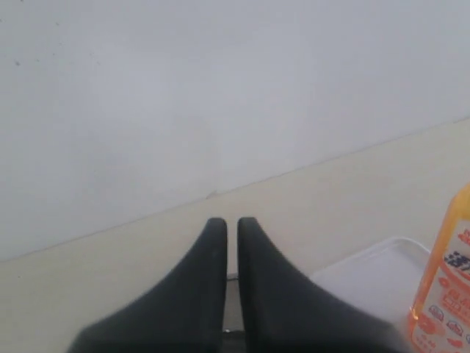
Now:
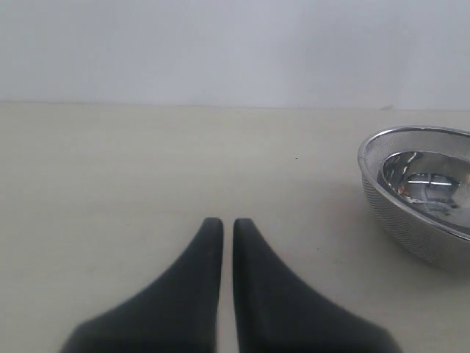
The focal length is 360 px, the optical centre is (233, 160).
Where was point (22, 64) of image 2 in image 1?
out of view
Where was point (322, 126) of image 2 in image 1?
[134, 255]
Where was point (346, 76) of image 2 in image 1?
[154, 183]
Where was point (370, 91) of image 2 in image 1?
[186, 189]
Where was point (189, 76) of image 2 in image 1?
out of view
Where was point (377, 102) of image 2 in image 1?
[198, 196]
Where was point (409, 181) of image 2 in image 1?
out of view
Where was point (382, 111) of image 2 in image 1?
[205, 205]
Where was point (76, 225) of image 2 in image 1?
out of view
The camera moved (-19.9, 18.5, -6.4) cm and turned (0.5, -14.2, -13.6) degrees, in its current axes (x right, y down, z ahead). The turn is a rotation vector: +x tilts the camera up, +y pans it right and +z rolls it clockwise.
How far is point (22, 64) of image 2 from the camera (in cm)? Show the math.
In image 1: out of view, so can't triangulate
Estimated depth ≈ 61.4 cm
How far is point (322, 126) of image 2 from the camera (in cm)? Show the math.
In image 1: (134, 255)
Lens distortion: small
Corrected for the turn = (134, 255) rotated by (-0.5, 14.2, 13.6) degrees = (206, 240)
Disparity in x = 206 - 322 = -116 px
Pixels from centre = 206 - 233 = -27 px
Depth = (focal length * move right - pixels from centre * move ahead) / disparity = (360 * (-19.9) - (-27) * (-6.4)) / (-116) = (-7164 - 172.8) / (-116) = -7336.8 / (-116) = 63.2 cm
